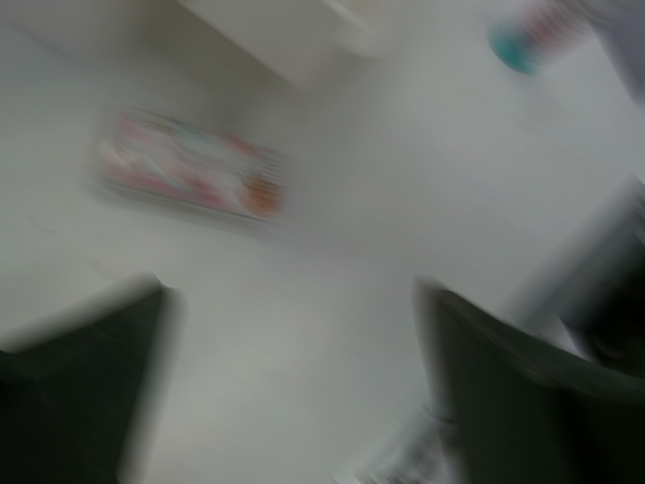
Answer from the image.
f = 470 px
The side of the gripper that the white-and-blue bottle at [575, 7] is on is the right.
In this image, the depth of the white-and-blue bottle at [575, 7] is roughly 417 mm.
